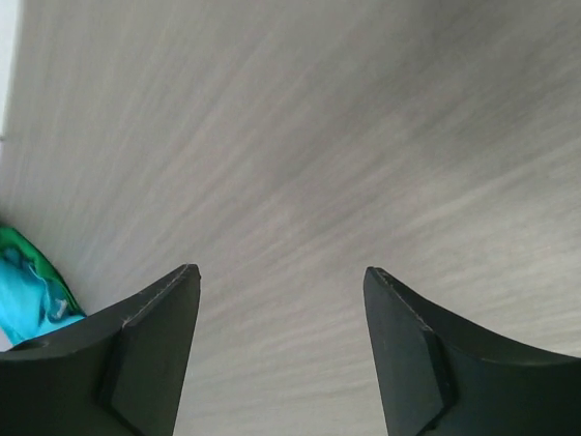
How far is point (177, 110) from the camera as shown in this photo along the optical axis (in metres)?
0.293

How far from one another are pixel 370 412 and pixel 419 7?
0.269m

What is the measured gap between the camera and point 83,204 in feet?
1.458

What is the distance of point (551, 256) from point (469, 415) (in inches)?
5.90

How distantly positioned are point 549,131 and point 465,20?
0.057m

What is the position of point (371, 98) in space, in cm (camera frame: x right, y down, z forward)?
(4.0, -6.0, 20.4)

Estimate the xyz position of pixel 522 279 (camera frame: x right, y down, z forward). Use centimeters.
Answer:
(11.3, 3.0, 19.5)

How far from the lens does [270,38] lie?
0.736 ft

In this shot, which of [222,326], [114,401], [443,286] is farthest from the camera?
[222,326]

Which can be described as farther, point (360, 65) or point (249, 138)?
point (249, 138)

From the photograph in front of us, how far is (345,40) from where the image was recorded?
0.200 m

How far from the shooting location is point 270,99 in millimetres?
241

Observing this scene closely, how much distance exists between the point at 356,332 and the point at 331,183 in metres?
0.108

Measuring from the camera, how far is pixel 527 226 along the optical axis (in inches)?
7.27

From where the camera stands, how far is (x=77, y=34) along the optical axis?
0.326m

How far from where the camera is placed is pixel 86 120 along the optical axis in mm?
371

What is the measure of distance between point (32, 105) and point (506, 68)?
0.444m

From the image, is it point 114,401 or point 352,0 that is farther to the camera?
point 352,0

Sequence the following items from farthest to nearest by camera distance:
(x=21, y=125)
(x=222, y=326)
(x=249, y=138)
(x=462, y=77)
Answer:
(x=21, y=125) > (x=222, y=326) > (x=249, y=138) > (x=462, y=77)

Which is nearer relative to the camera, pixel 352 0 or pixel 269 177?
pixel 352 0

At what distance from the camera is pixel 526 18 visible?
0.155 meters

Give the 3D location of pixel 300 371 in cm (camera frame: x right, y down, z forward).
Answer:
(0.9, 12.7, 33.3)

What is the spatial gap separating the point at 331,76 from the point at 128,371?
6.88 inches
